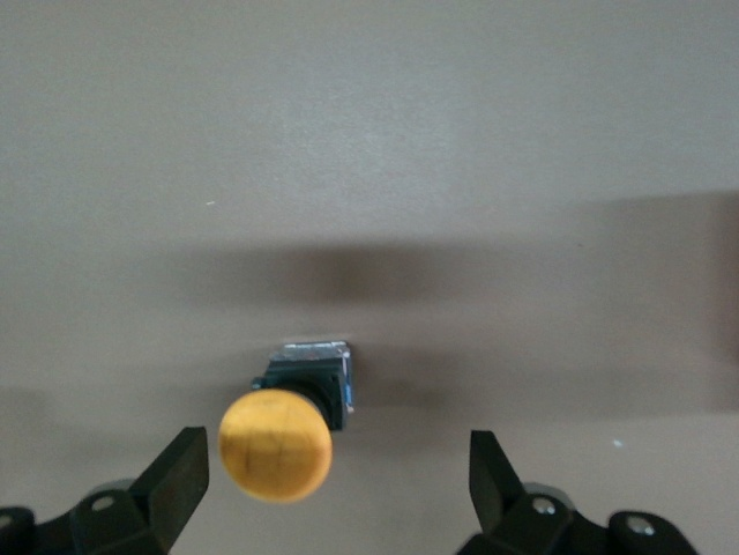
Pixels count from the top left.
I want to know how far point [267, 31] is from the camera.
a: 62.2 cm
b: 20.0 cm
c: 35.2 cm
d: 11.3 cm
b: 20.0 cm
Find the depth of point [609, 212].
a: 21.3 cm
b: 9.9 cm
a: 21.3 cm
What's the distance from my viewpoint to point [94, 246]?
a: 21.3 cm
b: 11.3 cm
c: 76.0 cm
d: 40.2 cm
a: 21.3 cm
